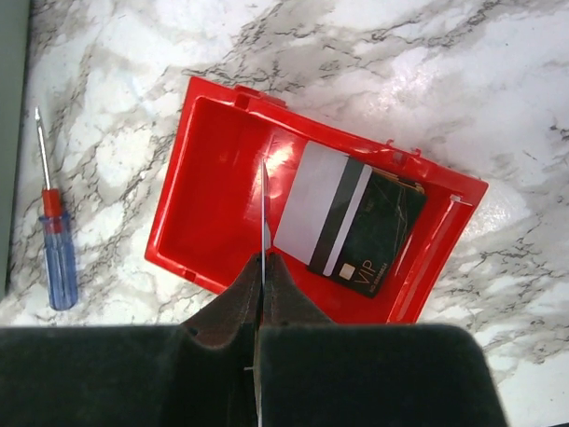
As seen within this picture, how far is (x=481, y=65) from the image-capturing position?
0.760ft

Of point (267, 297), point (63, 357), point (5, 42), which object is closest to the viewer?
point (63, 357)

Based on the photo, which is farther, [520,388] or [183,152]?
[520,388]

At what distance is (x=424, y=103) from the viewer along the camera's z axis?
24.5 centimetres

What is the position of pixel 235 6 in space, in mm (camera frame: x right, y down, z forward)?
(-36, -152, 266)

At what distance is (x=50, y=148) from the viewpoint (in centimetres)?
33.7

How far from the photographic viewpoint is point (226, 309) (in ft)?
0.289

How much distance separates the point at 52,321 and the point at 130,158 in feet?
0.677

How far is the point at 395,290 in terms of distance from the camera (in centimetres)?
24.5

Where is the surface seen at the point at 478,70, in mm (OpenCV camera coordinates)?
(125, -92, 233)

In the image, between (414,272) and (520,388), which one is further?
(520,388)

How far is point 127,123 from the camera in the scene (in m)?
0.310

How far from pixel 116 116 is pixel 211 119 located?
13.9 cm

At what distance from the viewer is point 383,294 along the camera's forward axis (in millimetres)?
263

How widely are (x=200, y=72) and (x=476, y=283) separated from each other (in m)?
0.259

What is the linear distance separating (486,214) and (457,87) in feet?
0.289

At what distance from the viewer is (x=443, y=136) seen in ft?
0.807

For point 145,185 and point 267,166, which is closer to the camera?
point 267,166

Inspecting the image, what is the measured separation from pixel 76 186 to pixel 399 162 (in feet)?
0.969

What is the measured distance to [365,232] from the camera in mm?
260

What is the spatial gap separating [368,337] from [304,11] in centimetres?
26.9

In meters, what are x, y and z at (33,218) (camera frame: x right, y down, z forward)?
(-0.251, 0.005, 0.360)

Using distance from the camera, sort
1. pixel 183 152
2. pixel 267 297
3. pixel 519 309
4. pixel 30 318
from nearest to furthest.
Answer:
pixel 267 297 → pixel 183 152 → pixel 519 309 → pixel 30 318
